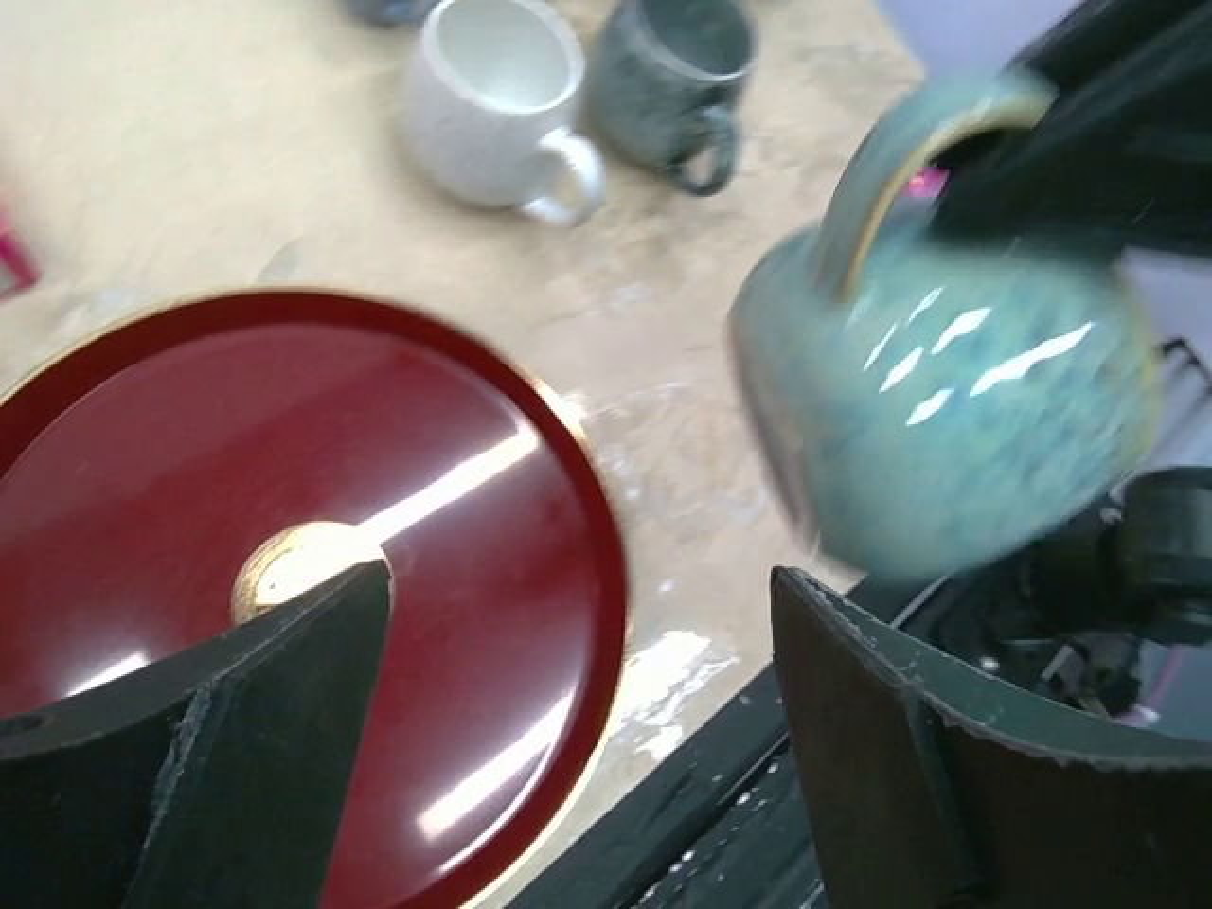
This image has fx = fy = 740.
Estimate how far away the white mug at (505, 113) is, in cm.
38.3
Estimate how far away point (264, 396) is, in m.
0.364
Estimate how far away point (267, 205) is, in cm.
39.4
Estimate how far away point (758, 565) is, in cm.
43.6
